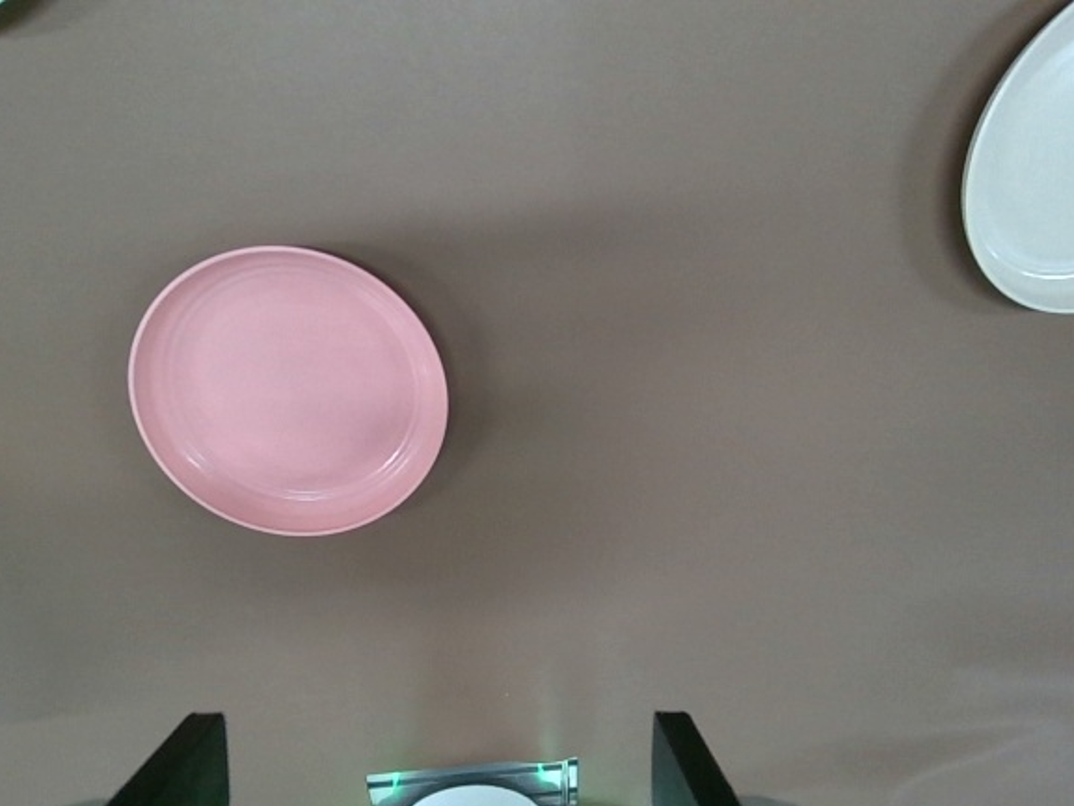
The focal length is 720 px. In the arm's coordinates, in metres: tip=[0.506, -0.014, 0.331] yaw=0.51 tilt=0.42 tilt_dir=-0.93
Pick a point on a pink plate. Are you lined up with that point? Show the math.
Pink plate: pixel (289, 399)
Going straight down, the gripper lands at: (439, 300)
Offset right in the image ≈ -0.102 m
Offset up in the image ≈ -0.062 m
Image right, in the arm's axes = (cos(yaw), sin(yaw)) = (cos(0.51), sin(0.51)) = (0.873, 0.488)
Image up, in the arm's axes = (-sin(yaw), cos(yaw)) = (-0.488, 0.873)
Move = offset right · image right + offset up · image up = -0.102 · (0.873, 0.488) + (-0.062) · (-0.488, 0.873) = (-0.059, -0.104) m
New position = tip + move = (0.506, -0.014) + (-0.059, -0.104) = (0.447, -0.118) m
Distance to move = √((-0.059)² + (-0.104)²) = 0.120 m
Lined up (within 0.02 m)? 0.120 ≥ 0.02, so no
